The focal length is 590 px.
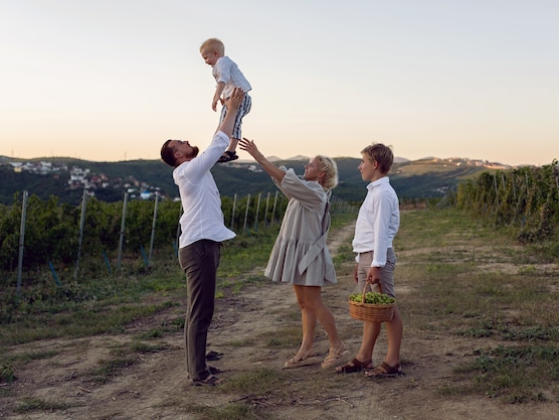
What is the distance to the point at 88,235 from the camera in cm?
1142

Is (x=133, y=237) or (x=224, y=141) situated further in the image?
(x=133, y=237)

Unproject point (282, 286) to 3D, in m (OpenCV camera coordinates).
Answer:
(0.04, 1.15, 8.91)

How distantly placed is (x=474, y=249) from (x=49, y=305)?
8.78 m

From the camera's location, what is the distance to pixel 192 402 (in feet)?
12.2

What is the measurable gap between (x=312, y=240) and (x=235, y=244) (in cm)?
1205

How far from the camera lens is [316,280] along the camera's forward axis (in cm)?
426

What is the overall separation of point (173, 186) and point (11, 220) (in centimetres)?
4859

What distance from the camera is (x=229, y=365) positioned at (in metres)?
4.57

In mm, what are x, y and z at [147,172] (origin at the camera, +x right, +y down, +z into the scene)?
(-13926, -3918, 62683)

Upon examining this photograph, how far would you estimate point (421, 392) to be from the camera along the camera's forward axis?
3709 millimetres

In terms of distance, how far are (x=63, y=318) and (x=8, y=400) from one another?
2889 mm

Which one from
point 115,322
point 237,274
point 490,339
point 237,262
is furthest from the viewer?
point 237,262

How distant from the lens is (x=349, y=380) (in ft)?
13.2

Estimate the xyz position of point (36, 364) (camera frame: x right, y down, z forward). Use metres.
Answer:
(-1.99, 1.26, 4.89)

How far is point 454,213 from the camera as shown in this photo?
3208cm

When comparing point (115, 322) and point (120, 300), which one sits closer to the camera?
point (115, 322)

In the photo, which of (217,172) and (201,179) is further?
(217,172)

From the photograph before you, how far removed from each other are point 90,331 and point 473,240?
1135 centimetres

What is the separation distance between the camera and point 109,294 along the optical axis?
8544mm

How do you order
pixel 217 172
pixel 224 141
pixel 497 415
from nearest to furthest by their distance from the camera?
pixel 497 415 → pixel 224 141 → pixel 217 172

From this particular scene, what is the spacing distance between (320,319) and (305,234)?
646 millimetres

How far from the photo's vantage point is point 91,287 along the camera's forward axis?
8899 millimetres
